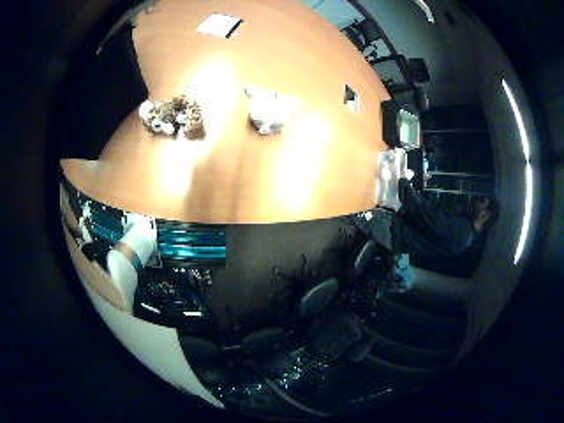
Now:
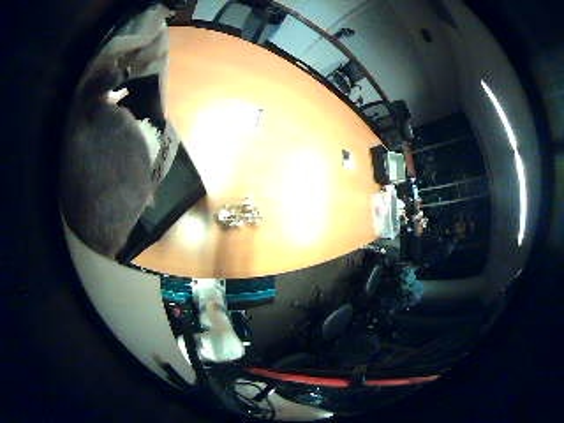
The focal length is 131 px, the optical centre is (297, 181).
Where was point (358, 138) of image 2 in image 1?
[367, 84]
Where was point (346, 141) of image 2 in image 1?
[352, 82]
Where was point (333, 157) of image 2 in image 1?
[334, 91]
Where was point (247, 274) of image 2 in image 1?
[181, 215]
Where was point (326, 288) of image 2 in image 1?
[313, 258]
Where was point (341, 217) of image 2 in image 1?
[336, 165]
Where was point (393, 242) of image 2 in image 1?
[392, 218]
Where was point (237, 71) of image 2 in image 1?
out of view
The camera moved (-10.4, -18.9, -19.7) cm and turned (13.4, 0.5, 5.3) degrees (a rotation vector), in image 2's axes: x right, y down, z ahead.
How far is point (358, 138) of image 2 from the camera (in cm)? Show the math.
In image 1: (367, 84)
Lens distortion: too large to triangulate
Depth ≈ 120.3 cm
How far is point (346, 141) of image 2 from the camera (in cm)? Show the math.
In image 1: (352, 82)
Lens distortion: too large to triangulate
Depth ≈ 103.0 cm
